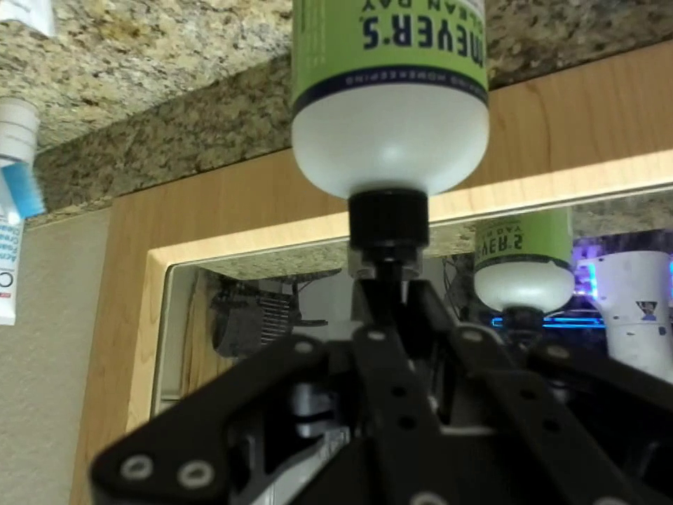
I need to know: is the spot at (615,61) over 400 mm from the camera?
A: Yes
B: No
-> B
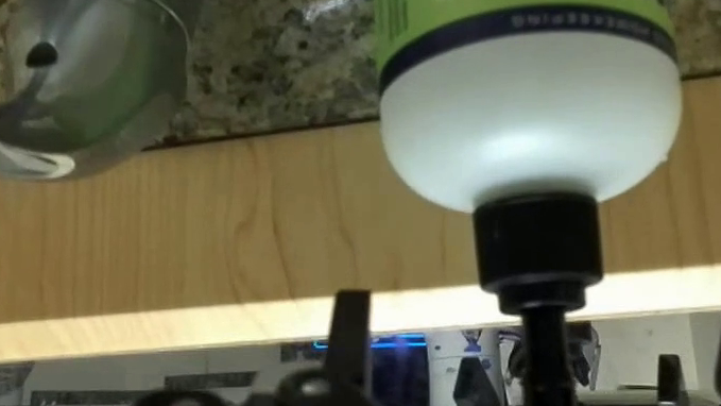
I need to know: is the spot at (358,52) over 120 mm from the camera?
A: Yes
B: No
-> A
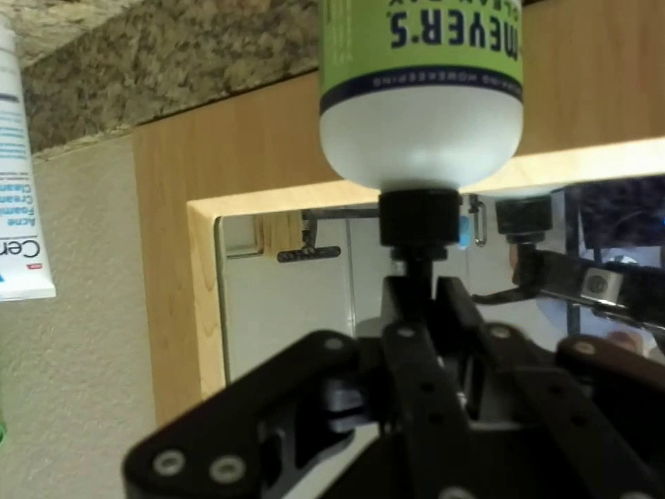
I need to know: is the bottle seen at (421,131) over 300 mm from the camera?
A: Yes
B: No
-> B
